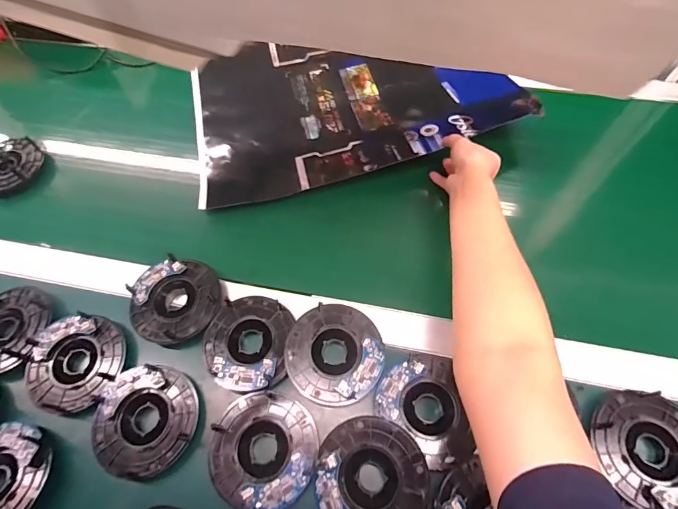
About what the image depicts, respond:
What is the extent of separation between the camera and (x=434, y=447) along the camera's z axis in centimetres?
36.2

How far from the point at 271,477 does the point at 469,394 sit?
20.1 centimetres

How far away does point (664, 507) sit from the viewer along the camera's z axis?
33.6 centimetres

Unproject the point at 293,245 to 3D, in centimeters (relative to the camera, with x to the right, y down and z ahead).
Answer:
(-6.3, -1.3, 52.9)

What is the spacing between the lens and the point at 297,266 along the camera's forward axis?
1.755ft

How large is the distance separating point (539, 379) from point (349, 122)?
1.427 ft

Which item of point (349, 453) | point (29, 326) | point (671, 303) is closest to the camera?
point (349, 453)

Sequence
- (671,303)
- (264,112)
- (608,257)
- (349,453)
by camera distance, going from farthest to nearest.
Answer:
(608,257) > (671,303) > (264,112) > (349,453)

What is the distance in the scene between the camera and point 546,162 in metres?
0.909

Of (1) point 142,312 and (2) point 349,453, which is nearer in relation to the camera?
(2) point 349,453

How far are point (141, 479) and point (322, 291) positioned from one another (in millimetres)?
296

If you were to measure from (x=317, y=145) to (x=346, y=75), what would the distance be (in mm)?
159

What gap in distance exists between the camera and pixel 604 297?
80.1 cm

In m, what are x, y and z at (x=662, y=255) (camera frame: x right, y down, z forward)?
(0.590, 0.002, 0.718)

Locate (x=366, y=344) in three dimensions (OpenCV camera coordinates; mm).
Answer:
(28, 94, 401)

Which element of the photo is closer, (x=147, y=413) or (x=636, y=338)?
(x=147, y=413)

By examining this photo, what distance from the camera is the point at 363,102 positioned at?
59.4 centimetres

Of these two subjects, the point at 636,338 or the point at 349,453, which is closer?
the point at 349,453

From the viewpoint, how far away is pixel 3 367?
406 millimetres

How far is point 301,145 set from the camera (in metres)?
0.558

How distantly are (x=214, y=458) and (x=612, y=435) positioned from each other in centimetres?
37.7

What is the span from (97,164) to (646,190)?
96.1 centimetres

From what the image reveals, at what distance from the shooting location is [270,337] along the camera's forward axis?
0.418m
